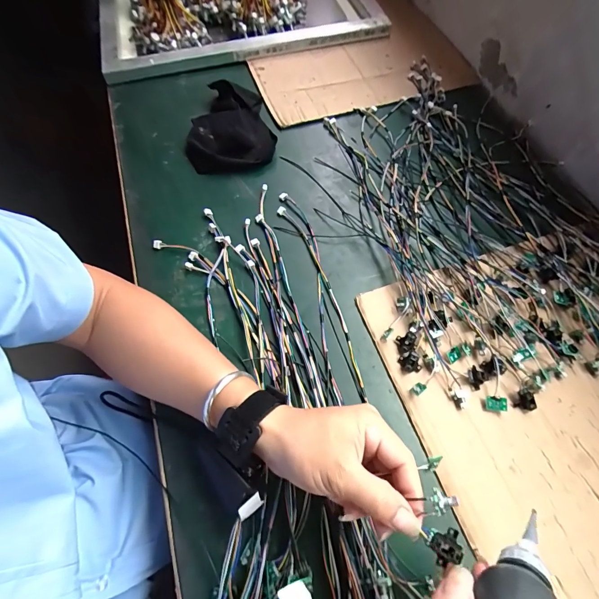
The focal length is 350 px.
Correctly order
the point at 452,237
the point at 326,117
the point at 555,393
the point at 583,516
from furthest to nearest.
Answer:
the point at 326,117, the point at 452,237, the point at 555,393, the point at 583,516

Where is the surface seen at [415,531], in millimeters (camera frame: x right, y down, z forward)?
(76, 152, 226)

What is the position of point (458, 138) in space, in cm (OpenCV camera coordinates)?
(24.3, -24.7, 52.9)

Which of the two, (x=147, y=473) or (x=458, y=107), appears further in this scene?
(x=458, y=107)

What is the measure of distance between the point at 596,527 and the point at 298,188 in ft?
1.573

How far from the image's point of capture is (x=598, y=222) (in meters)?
0.429

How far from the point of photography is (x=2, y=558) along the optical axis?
21.7 centimetres

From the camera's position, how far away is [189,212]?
0.476m

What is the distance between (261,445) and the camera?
0.259m

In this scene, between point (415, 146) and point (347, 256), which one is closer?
point (347, 256)

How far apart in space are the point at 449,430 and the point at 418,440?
3.2 centimetres

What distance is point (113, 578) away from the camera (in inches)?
13.01

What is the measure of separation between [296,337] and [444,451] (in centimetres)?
18.2

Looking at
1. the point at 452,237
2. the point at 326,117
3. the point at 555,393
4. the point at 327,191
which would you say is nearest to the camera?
the point at 555,393

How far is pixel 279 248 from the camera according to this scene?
43.1cm

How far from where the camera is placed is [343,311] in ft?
1.315

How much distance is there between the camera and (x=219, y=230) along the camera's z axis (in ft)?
1.463

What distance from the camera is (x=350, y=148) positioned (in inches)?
20.55

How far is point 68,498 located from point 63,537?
25 millimetres

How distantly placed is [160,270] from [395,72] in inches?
21.72

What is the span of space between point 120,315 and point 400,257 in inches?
11.80

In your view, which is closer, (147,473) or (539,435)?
(539,435)

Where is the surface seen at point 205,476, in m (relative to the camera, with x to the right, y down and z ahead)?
(-0.088, 0.164, 0.321)
